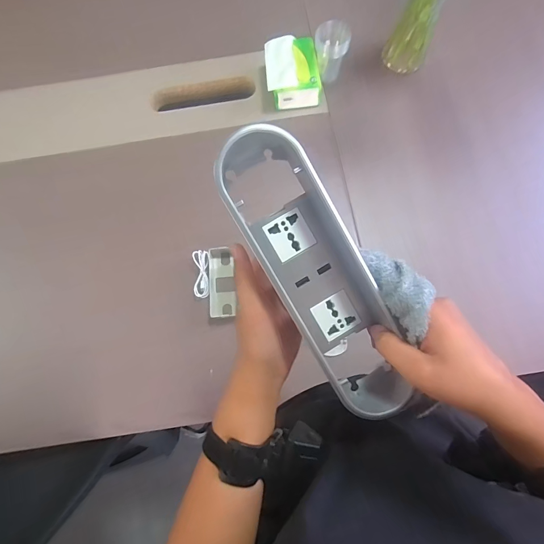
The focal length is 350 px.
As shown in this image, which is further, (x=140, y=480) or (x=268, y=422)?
(x=140, y=480)

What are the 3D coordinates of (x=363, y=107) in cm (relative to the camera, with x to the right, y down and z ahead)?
(21.2, -38.3, 80.4)

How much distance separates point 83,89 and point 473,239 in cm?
105.3

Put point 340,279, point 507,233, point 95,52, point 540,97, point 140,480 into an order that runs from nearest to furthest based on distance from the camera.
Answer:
point 340,279, point 507,233, point 540,97, point 140,480, point 95,52

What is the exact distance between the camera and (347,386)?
12.68 inches

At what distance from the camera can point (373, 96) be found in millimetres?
814

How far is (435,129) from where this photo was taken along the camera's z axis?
0.806 m

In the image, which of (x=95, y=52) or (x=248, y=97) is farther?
(x=95, y=52)

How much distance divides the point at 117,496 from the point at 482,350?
177.8 cm

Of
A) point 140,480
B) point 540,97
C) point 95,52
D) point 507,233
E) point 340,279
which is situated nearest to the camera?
point 340,279

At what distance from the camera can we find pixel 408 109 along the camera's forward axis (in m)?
0.801

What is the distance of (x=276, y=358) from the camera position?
301 millimetres

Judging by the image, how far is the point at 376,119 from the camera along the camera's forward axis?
2.601 feet

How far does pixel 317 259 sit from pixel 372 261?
0.153 feet

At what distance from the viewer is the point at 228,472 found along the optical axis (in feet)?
0.966

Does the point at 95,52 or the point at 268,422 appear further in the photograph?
the point at 95,52

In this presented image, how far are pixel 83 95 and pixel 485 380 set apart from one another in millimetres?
1101

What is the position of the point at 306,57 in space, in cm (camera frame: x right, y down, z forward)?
(7.6, -47.7, 76.9)

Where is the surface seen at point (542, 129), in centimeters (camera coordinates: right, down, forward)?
(60.5, -32.0, 77.6)

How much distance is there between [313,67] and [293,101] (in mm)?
78

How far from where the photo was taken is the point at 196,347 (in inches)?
27.63

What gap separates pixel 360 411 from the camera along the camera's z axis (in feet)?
0.930

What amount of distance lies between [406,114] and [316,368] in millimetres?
605
